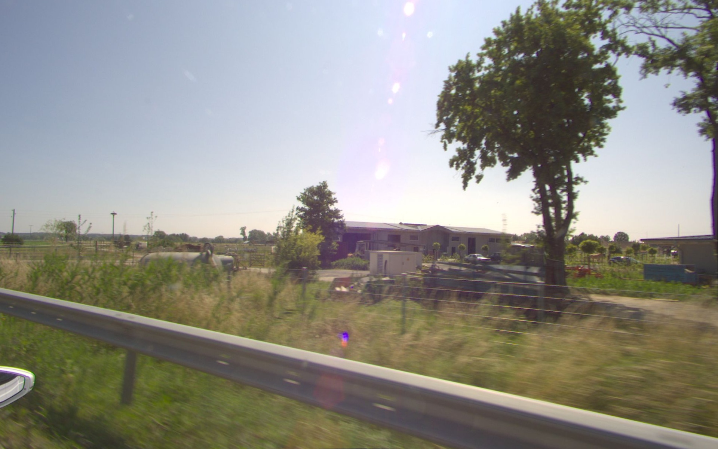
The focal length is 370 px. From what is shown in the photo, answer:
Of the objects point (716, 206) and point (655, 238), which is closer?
point (716, 206)

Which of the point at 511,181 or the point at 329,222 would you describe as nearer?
the point at 511,181

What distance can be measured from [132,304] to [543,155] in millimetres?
19410

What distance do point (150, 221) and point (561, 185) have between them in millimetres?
21805

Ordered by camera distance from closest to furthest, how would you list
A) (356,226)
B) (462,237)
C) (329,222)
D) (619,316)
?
(619,316), (329,222), (356,226), (462,237)

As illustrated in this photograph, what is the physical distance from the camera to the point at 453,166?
25058 millimetres

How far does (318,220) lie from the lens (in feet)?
131

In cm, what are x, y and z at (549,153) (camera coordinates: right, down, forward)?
(1079, -426, 2081)

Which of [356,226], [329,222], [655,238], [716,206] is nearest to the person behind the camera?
[716,206]

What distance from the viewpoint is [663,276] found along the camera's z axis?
22698 millimetres

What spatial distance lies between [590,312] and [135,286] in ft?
40.2

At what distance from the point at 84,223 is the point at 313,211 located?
20.4m

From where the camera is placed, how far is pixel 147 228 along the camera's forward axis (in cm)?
1872

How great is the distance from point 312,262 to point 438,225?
53716mm

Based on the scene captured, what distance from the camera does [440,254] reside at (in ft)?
205

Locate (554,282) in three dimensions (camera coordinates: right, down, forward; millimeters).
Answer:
(6497, 1645, 12223)

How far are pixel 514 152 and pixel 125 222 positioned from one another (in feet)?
76.9

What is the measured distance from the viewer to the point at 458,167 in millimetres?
25233

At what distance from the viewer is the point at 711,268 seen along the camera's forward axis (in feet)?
76.7

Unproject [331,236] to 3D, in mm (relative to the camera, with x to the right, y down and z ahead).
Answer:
(-3119, 542, 41046)

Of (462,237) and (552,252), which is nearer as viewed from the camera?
(552,252)

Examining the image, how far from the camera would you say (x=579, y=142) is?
824 inches

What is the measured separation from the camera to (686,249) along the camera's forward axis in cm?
2457
